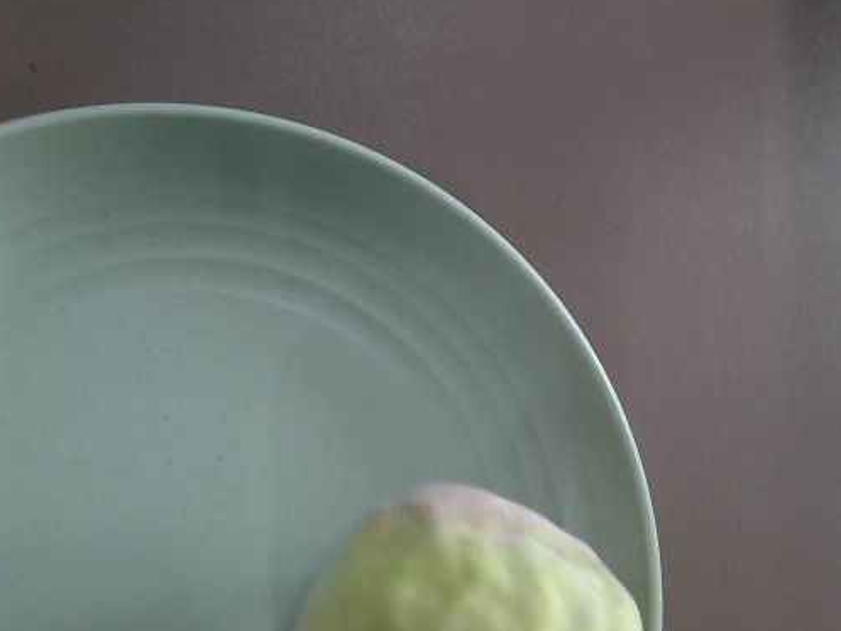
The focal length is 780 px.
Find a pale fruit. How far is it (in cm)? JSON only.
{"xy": [459, 608], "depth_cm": 16.3}
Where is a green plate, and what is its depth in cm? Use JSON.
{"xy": [181, 334], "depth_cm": 19.9}
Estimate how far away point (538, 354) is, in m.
0.20
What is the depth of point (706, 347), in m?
0.23
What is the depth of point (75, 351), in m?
0.19
